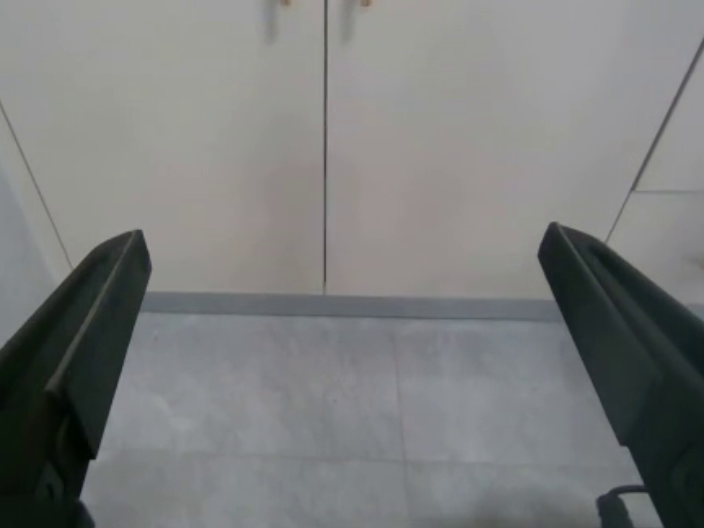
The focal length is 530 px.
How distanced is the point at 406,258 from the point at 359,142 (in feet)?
0.736

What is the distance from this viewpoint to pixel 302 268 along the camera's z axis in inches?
34.03

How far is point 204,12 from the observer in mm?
579

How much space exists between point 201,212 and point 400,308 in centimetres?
43.2

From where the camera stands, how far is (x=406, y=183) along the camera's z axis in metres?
0.750

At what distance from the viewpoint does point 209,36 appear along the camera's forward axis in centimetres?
59.8

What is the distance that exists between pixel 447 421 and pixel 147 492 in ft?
1.605

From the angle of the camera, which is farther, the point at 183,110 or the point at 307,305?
the point at 307,305

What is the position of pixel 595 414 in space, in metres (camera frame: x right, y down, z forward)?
(0.401, 0.250, 0.910)

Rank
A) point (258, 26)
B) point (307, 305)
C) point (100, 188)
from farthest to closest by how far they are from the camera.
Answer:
point (307, 305)
point (100, 188)
point (258, 26)

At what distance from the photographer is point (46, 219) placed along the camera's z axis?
78.5 cm

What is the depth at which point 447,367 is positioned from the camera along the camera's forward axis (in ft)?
3.180

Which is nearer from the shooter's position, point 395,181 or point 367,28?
point 367,28

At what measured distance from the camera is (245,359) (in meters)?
0.964

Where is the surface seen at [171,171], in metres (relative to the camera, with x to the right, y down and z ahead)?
(-0.254, -0.129, 0.728)

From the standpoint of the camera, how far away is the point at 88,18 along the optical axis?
0.579 meters

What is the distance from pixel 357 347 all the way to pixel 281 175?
15.62 inches

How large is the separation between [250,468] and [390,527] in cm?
22.8

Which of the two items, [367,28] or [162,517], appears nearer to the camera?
[367,28]

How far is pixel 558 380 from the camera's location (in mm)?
956

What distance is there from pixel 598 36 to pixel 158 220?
24.57 inches

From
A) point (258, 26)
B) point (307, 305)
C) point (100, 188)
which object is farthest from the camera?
point (307, 305)

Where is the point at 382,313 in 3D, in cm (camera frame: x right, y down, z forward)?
(5.5, 9.6, 103.6)
